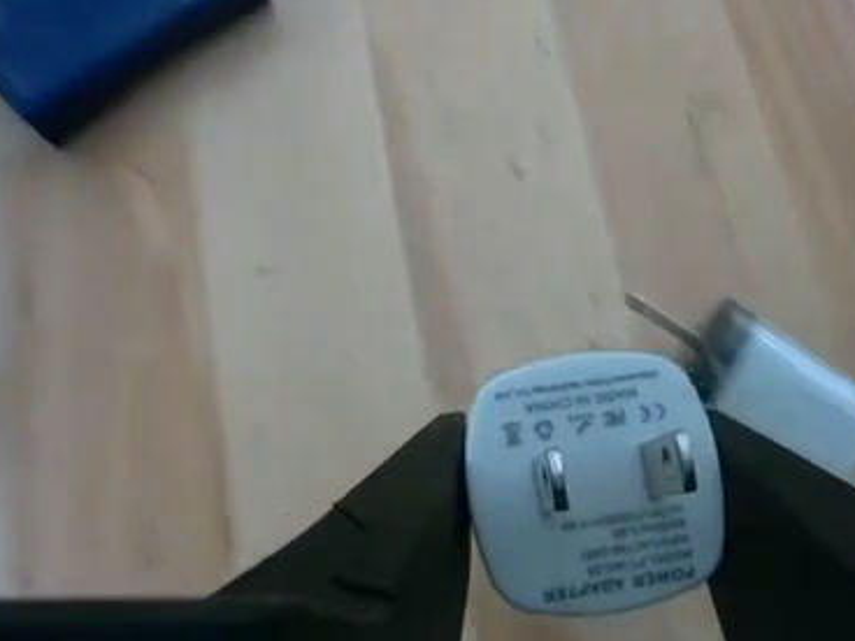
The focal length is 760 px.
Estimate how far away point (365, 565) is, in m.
0.062
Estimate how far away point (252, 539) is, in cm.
14.7
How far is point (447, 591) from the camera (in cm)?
7.8
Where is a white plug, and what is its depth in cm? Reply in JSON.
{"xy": [593, 461], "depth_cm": 8.7}
